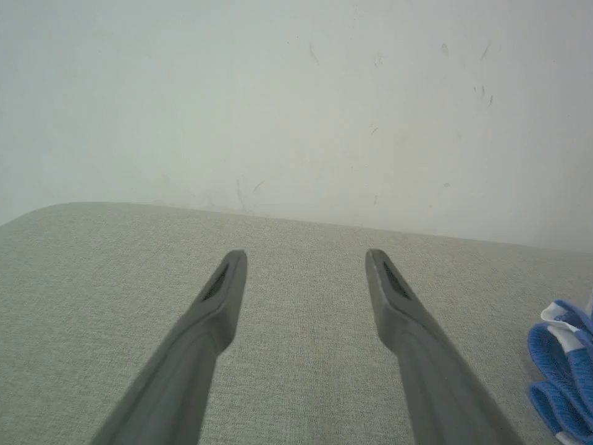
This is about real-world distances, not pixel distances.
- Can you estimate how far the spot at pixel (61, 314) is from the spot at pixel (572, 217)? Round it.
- My estimate is 81 centimeters.
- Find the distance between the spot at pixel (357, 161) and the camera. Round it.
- Estimated at 55 centimeters.
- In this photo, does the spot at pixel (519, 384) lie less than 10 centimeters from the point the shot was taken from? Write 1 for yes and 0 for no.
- 0
